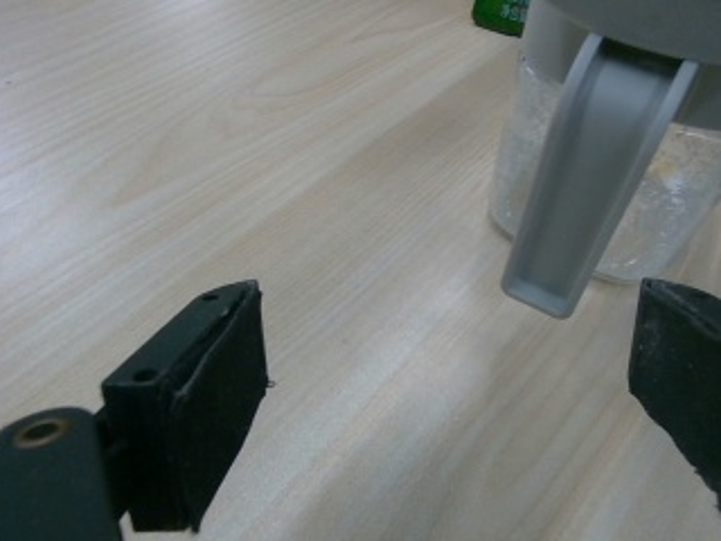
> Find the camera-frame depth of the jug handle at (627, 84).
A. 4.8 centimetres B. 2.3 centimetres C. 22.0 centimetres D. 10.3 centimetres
D.
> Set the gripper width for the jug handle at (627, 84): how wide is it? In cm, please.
2.2 centimetres
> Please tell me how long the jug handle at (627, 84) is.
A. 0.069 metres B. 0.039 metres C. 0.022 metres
A.
